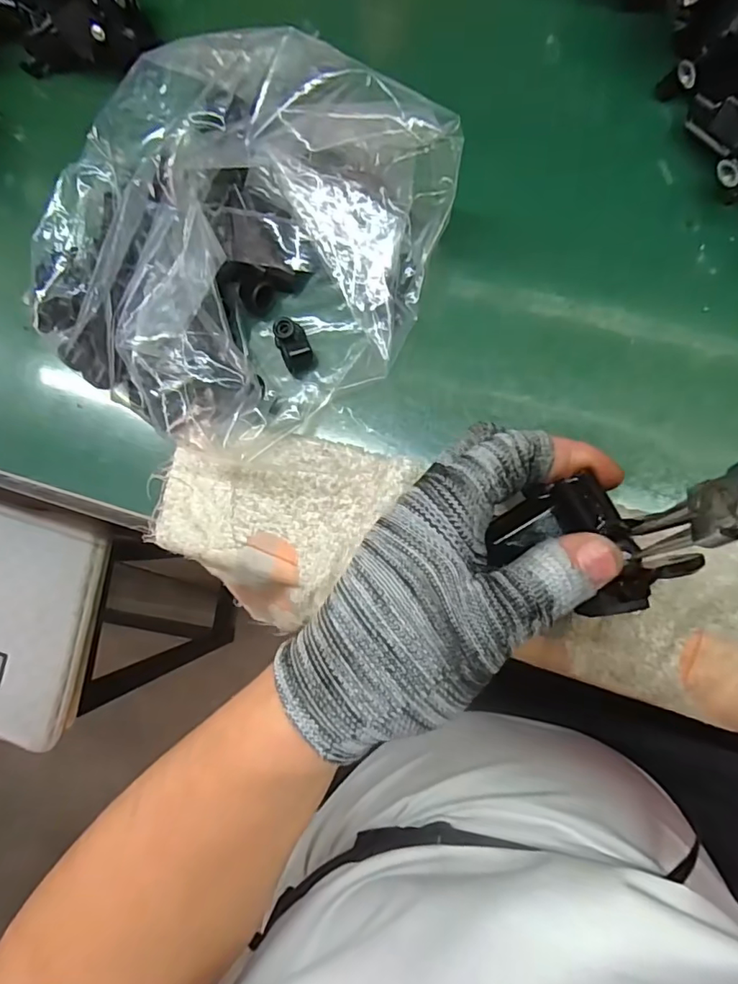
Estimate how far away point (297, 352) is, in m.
0.300
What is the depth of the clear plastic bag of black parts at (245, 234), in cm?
28.3
